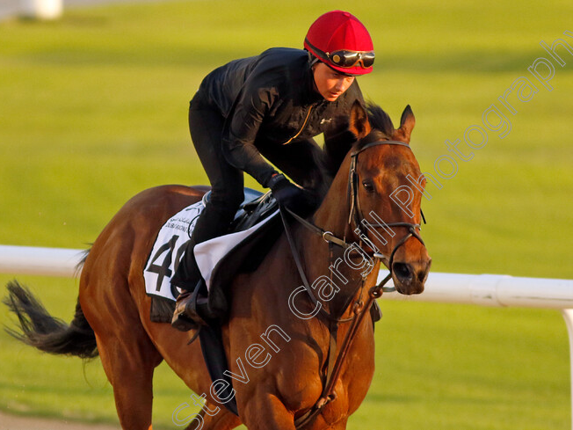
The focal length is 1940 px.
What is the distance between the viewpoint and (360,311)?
7.25m

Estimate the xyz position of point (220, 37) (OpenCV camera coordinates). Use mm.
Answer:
(-2472, -6614, 72398)

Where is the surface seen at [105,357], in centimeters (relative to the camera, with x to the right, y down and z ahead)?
(-87, 68, 933)

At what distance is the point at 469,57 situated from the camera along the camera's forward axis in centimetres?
6342

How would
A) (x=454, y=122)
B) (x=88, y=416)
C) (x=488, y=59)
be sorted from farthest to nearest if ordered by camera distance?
(x=488, y=59) → (x=454, y=122) → (x=88, y=416)

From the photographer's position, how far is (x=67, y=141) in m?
43.7

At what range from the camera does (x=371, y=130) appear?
685 centimetres

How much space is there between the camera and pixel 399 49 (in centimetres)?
6853

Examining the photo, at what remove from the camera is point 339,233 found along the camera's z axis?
7018 mm

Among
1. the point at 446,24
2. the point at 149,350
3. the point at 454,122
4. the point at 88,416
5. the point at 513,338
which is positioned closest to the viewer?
the point at 149,350

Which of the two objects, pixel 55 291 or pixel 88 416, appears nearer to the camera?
pixel 88 416

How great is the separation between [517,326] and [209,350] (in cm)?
1128

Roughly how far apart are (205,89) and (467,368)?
792cm

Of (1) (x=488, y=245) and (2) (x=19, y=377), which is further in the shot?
(1) (x=488, y=245)

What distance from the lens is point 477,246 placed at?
27307 millimetres

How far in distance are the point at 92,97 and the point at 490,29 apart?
2540cm

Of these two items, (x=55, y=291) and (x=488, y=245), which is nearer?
(x=55, y=291)

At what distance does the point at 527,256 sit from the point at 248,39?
144 ft

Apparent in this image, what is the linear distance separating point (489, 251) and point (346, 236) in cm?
1998

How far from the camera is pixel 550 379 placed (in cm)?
1532

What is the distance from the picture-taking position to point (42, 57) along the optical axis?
214 feet

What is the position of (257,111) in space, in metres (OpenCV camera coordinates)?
(-0.11, -0.39, 7.32)

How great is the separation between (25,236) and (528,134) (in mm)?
20824
